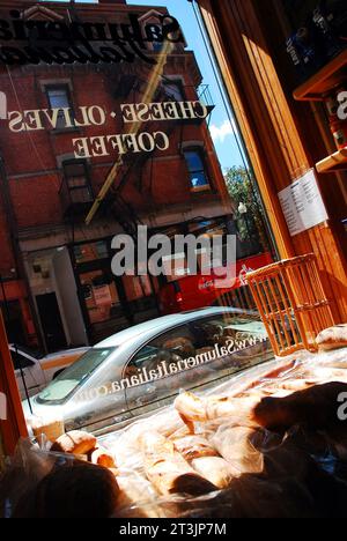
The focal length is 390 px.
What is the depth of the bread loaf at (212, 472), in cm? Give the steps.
Endpoints: (195, 458), (228, 485)
Actual span ≈ 11.8 cm
Span in the image = √((228 - 195)² + (485 - 458)²) = 43 px
Distance from the camera = focal length × actual span / span in the image = 390 × 11.8 / 43 = 107.0 cm
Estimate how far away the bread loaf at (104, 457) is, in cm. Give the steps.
Endpoints: (90, 455), (115, 464)
Actual span ≈ 9.2 cm
Span in the image = √((115 - 90)² + (464 - 455)²) = 27 px
Distance from the camera = focal length × actual span / span in the image = 390 × 9.2 / 27 = 132.9 cm
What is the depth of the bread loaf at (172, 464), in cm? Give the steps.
Endpoints: (145, 433), (205, 493)
Actual span ≈ 23.8 cm
Span in the image = √((205 - 145)² + (493 - 433)²) = 85 px
Distance from the camera = focal length × actual span / span in the image = 390 × 23.8 / 85 = 109.2 cm
